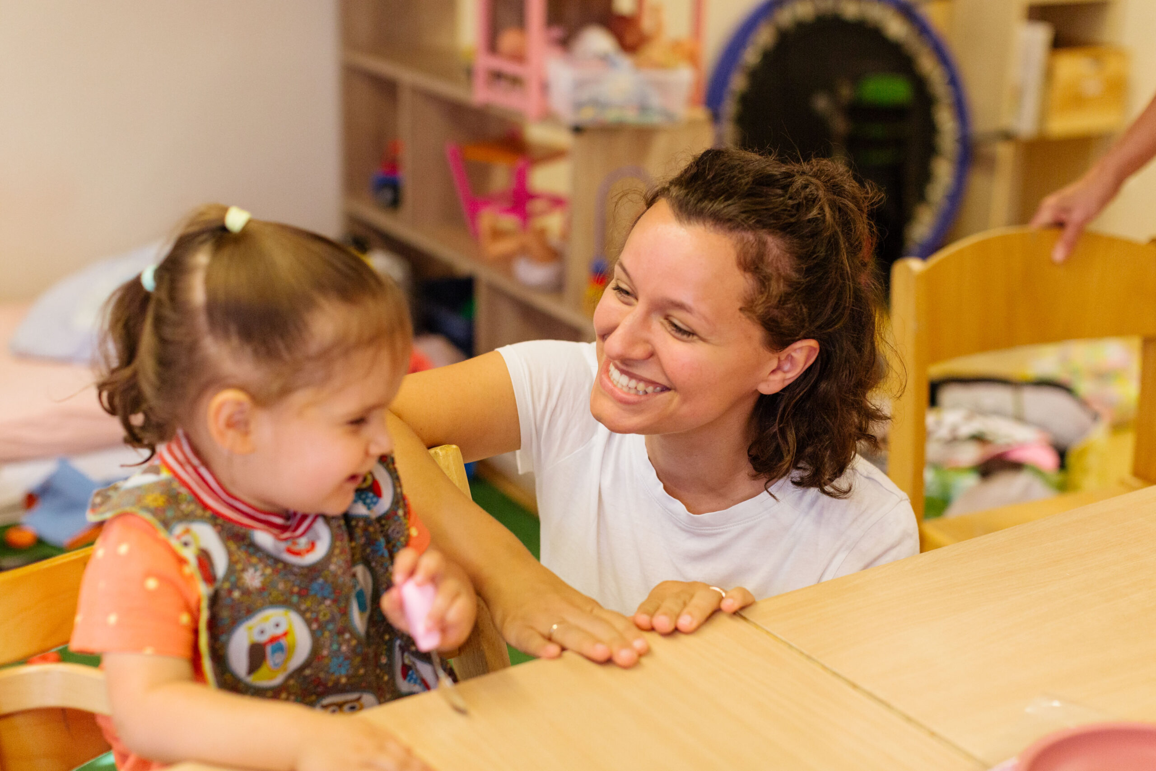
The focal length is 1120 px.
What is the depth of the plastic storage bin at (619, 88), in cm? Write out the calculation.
Edge pixels: (548, 88), (689, 103)
Physical size ≈ 29.0 cm
Size in pixels = √((689 - 548)² + (103 - 88)²) = 142 px
Distance from the camera = focal length · physical size / size in pixels = 1120 · 29.0 / 142 = 228.7 cm
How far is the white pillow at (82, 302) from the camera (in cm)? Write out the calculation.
Edge pixels: (12, 351), (168, 244)
Physical size ≈ 42.7 cm
Size in pixels = √((168 - 12)² + (351 - 244)²) = 189 px
Distance from the camera = focal length · physical size / size in pixels = 1120 · 42.7 / 189 = 253.0 cm
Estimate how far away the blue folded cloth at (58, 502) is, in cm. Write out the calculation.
Edge pixels: (84, 474), (39, 537)
Physical size ≈ 15.7 cm
Size in pixels = √((84 - 39)² + (537 - 474)²) = 77 px
Distance from the camera = focal length · physical size / size in pixels = 1120 · 15.7 / 77 = 228.4 cm
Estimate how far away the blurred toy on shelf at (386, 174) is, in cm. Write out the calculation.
Edge pixels: (389, 141), (389, 208)
Physical size ≈ 19.2 cm
Size in pixels = 208 - 141 = 67 px
Distance from the camera = focal length · physical size / size in pixels = 1120 · 19.2 / 67 = 321.0 cm
